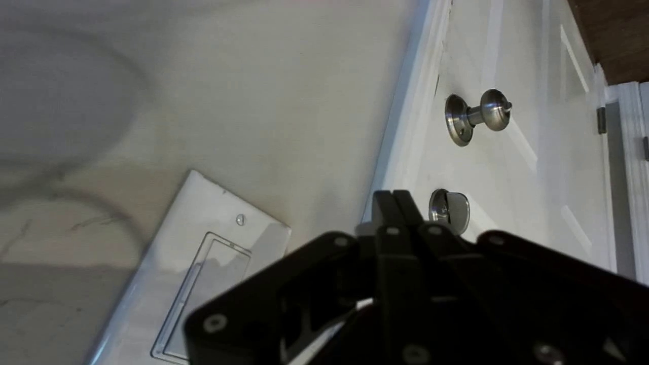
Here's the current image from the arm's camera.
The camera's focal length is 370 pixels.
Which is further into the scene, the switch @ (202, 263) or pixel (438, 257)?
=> The switch @ (202, 263).
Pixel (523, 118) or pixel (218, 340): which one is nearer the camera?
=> Pixel (218, 340).
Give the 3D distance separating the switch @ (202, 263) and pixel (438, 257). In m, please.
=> ~0.142 meters.
